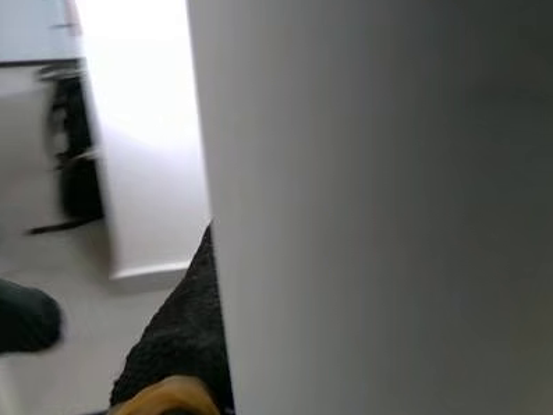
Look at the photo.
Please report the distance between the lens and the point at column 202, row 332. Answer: 0.075 metres
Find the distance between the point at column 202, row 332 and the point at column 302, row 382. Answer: 0.017 metres
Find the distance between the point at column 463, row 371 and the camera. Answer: 0.057 metres
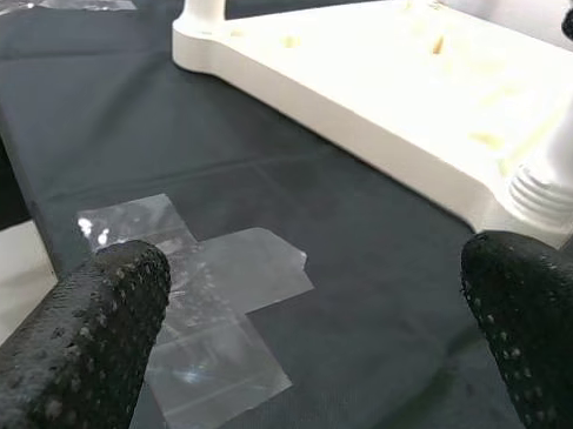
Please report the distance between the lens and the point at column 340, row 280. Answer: 0.255 metres
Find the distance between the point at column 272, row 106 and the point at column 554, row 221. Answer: 0.230 metres
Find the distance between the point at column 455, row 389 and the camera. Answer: 0.213 metres
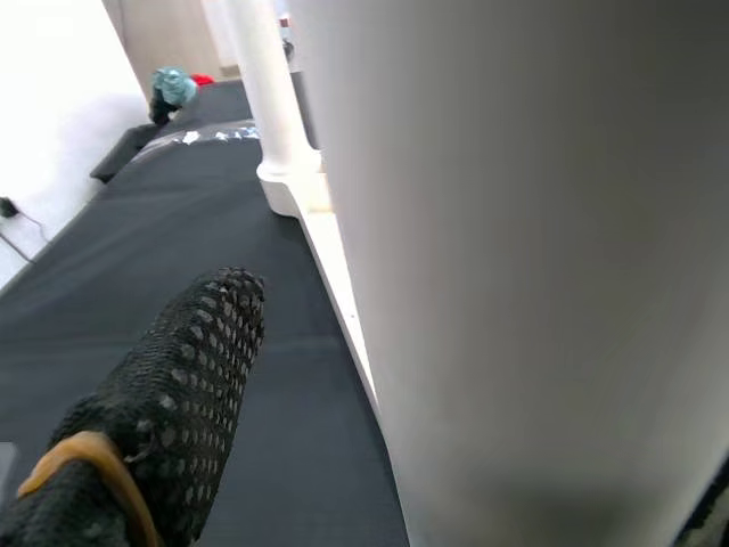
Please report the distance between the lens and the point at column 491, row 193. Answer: 0.070 metres
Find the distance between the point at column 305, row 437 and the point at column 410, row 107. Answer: 0.172 metres
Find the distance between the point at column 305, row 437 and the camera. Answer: 0.204 metres
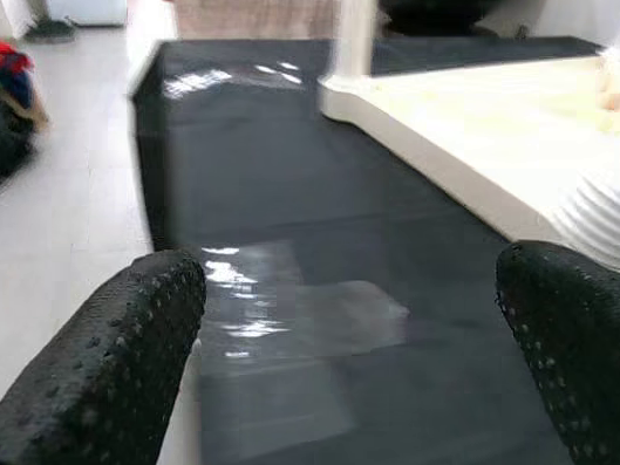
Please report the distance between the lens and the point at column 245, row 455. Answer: 0.185 metres
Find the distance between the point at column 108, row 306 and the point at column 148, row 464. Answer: 0.024 metres
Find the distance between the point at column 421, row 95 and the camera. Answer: 0.472 metres
